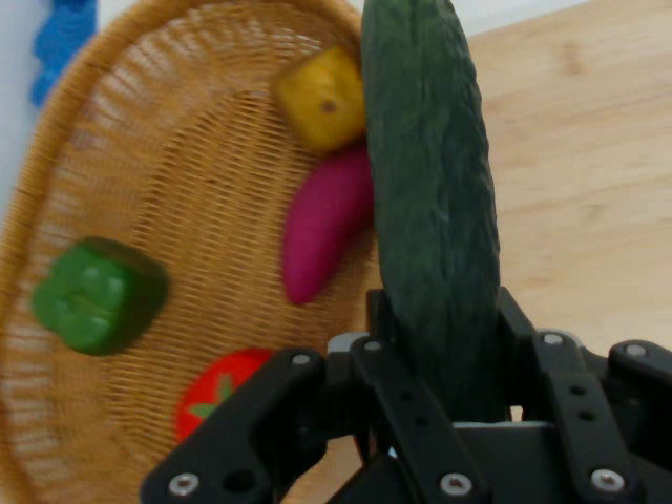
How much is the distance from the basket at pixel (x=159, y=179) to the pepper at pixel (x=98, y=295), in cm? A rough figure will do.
12 cm
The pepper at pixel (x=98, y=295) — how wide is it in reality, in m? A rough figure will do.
0.07 m
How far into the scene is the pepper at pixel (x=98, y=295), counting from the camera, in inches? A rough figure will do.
15 in
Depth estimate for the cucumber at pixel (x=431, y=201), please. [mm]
160 mm
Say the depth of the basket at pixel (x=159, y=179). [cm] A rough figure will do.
47 cm
